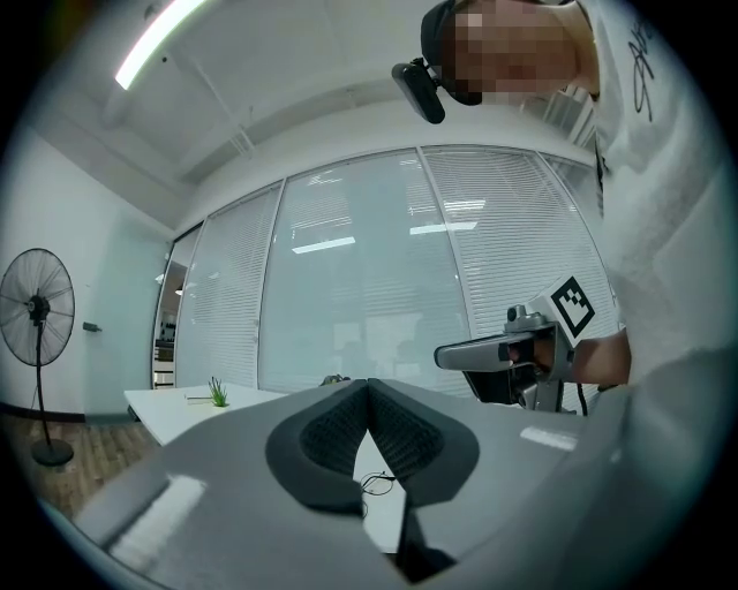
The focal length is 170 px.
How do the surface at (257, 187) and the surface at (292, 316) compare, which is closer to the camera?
the surface at (292, 316)
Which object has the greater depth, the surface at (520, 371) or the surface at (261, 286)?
the surface at (261, 286)
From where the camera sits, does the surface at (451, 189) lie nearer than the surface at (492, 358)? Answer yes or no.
no
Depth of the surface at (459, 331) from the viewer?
about 0.704 metres
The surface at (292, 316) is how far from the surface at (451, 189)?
about 1.201 metres
